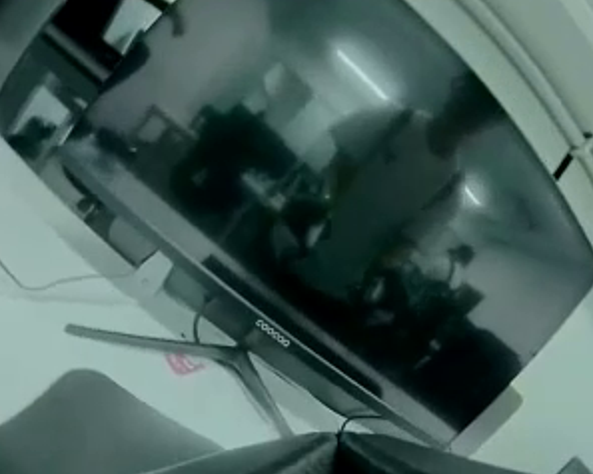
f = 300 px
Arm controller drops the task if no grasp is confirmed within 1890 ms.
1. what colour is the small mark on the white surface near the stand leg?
pinkish red
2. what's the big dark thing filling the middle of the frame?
It's a flat-screen TV or monitor with its screen off, showing reflections of the room.
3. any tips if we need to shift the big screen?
Hold it by the frame edges, don't press on the panel, and watch the cable at the bottom.
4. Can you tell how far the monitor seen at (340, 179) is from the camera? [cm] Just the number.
30.8
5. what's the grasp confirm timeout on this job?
1890 ms
